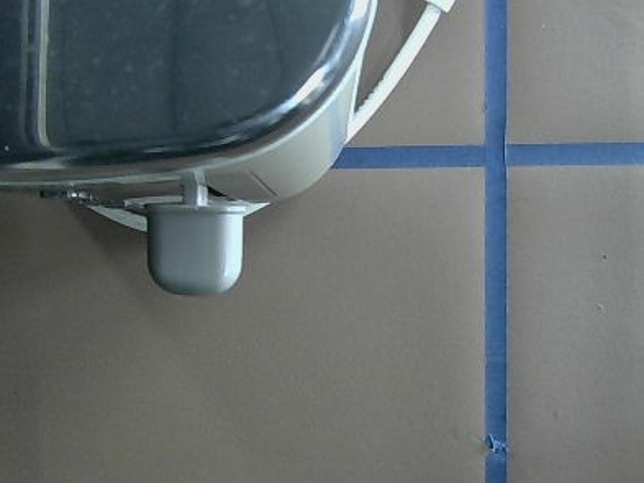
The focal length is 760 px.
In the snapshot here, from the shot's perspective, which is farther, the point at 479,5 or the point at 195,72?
the point at 479,5

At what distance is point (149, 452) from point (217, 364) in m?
0.05

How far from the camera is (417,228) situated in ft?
1.15

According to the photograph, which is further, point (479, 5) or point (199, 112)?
point (479, 5)

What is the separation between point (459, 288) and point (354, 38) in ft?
0.65

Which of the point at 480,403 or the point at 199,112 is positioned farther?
the point at 480,403

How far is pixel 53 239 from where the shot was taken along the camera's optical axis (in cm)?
35.2

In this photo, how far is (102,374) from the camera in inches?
13.82

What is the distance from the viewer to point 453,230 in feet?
1.15

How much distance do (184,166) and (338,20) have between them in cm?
4.7

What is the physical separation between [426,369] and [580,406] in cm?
7.3

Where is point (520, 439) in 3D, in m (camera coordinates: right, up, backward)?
(0.091, -0.092, -0.350)

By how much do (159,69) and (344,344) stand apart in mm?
207

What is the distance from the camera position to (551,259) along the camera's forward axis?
35.0 centimetres

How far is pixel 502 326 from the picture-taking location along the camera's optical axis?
350mm

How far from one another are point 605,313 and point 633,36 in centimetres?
12.6

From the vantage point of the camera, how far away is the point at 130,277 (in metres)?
0.35

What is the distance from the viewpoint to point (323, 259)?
1.151 feet

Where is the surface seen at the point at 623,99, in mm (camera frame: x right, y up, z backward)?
(136, 64, -351)

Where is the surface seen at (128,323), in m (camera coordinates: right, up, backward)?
(-0.090, -0.038, -0.351)

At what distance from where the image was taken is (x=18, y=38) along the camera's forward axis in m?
0.17
